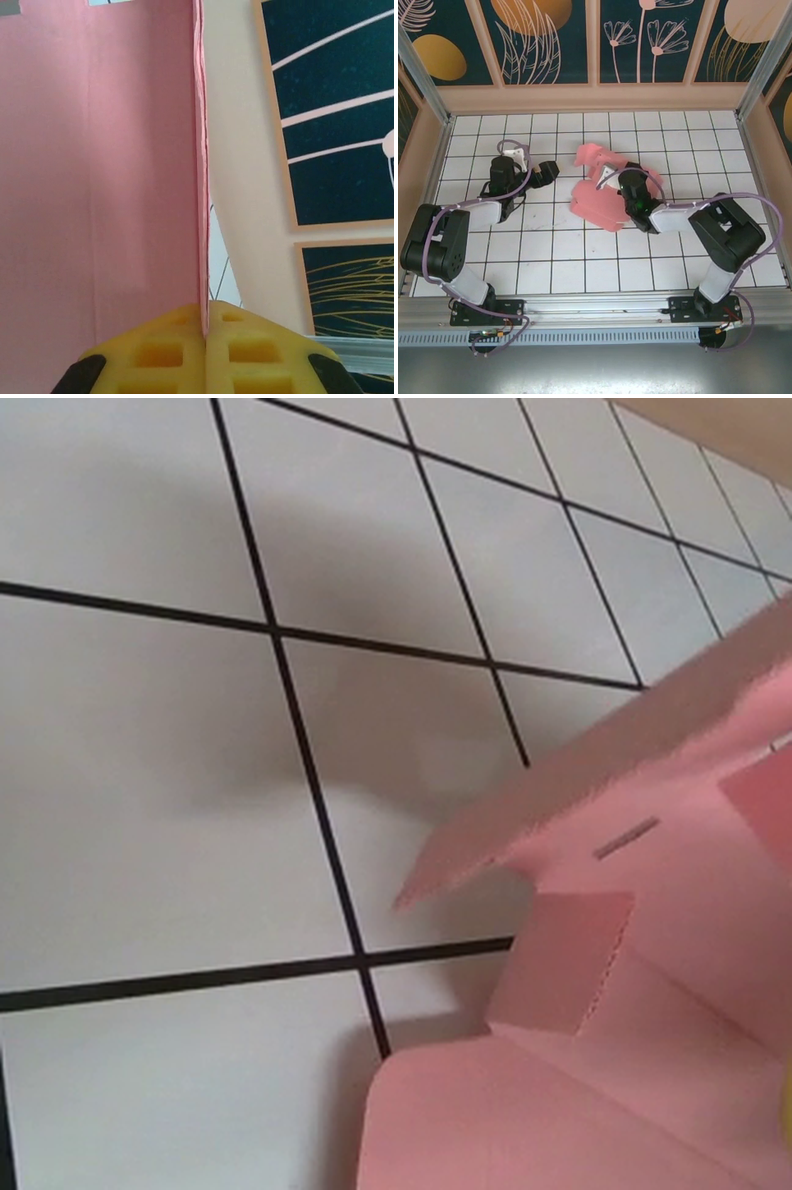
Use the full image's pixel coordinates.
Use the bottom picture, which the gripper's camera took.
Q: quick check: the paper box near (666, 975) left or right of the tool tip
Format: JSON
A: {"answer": "right"}
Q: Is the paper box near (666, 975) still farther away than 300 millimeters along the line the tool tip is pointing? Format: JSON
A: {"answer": false}
